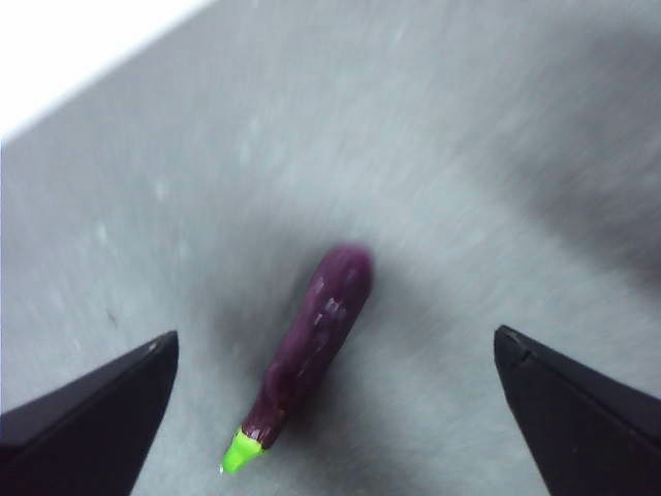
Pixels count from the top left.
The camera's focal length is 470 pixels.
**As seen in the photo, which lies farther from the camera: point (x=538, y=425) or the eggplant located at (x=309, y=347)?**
The eggplant located at (x=309, y=347), by depth.

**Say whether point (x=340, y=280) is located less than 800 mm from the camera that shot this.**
yes

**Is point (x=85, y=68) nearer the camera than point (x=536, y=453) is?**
no

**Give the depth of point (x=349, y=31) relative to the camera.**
Somewhere near 477 mm.

